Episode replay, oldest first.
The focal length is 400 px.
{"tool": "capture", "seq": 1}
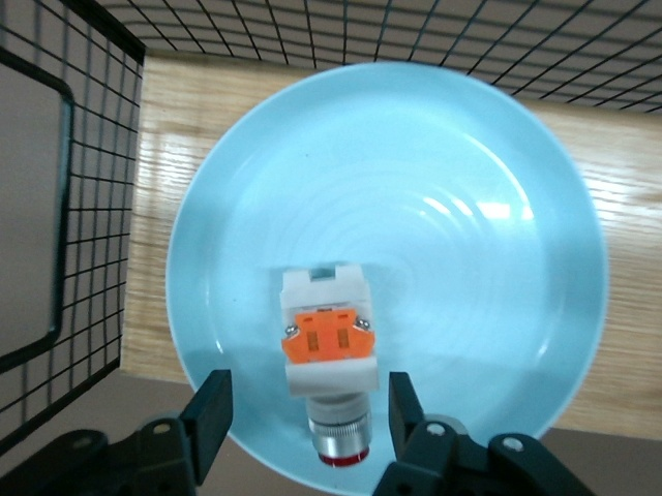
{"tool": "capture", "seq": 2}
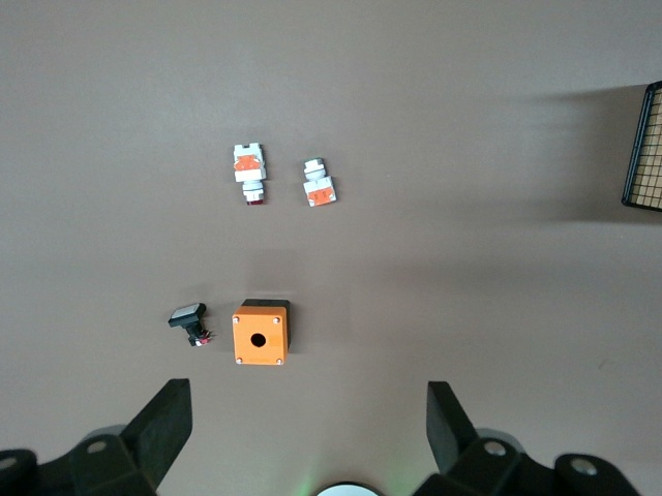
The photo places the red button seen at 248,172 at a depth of 54.8 cm.
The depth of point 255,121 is 55.7 cm.
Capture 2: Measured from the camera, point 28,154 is 58.6 cm away.
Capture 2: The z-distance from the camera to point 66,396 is 68.5 cm.
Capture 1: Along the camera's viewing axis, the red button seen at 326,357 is 16.2 cm out.
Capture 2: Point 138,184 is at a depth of 58.8 cm.
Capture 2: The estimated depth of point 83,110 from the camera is 56.7 cm.
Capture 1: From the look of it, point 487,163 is 17.6 cm from the camera.
